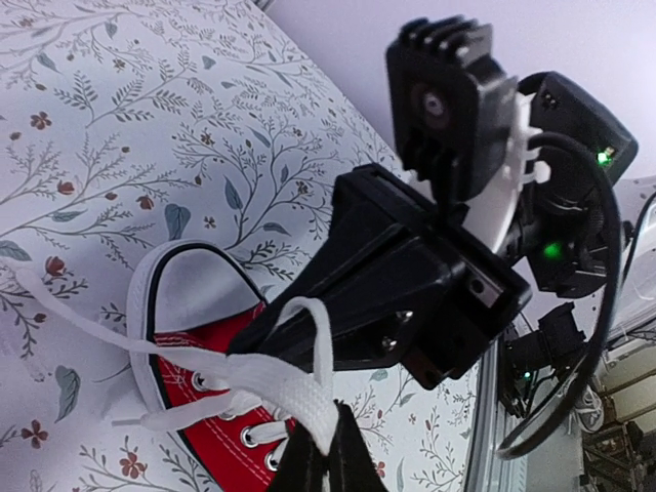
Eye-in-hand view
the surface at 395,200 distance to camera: 14.2 centimetres
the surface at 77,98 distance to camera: 20.2 centimetres
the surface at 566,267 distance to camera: 18.5 centimetres
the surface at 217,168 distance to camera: 27.4 centimetres
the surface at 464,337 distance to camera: 12.9 centimetres
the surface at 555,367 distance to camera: 42.1 centimetres
